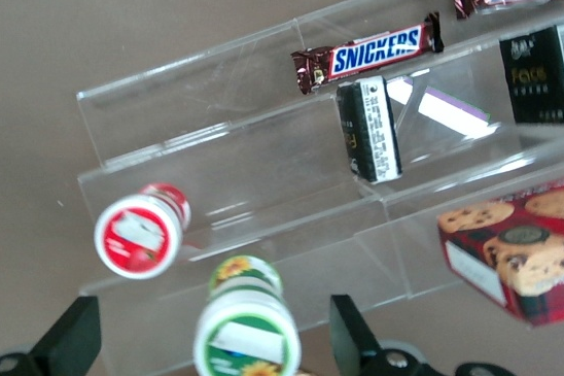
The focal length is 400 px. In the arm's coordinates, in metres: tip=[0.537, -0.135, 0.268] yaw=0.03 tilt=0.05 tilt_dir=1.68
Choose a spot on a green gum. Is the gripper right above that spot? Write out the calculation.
Green gum: pixel (247, 335)
Spot straight below the gripper: (234, 192)
Offset right in the image ≈ 0.011 m
Offset up in the image ≈ -0.038 m
Image right, in the arm's axes = (cos(yaw), sin(yaw)) = (cos(0.03), sin(0.03)) = (1.000, 0.030)
Image up, in the arm's axes = (-sin(yaw), cos(yaw)) = (-0.030, 1.000)
Move = offset right × image right + offset up × image up = 0.011 × (1.000, 0.030) + (-0.038) × (-0.030, 1.000) = (0.012, -0.038) m
Target = tip + move = (0.537, -0.135) + (0.012, -0.038) = (0.549, -0.173) m
Distance to move = √(0.012² + (-0.038)²) = 0.040 m
Lined up (within 0.02 m)? 0.040 ≥ 0.02, so no
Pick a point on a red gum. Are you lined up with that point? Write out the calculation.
Red gum: pixel (141, 230)
Spot straight below the gripper: (234, 192)
Offset right in the image ≈ -0.058 m
Offset up in the image ≈ 0.002 m
Image right, in the arm's axes = (cos(yaw), sin(yaw)) = (cos(0.03), sin(0.03)) = (1.000, 0.030)
Image up, in the arm's axes = (-sin(yaw), cos(yaw)) = (-0.030, 1.000)
Move = offset right × image right + offset up × image up = -0.058 × (1.000, 0.030) + 0.002 × (-0.030, 1.000) = (-0.058, 0.000) m
Target = tip + move = (0.537, -0.135) + (-0.058, 0.000) = (0.479, -0.135) m
Distance to move = √((-0.058)² + 0.000²) = 0.058 m
Lined up (within 0.02 m)? 0.058 ≥ 0.02, so no
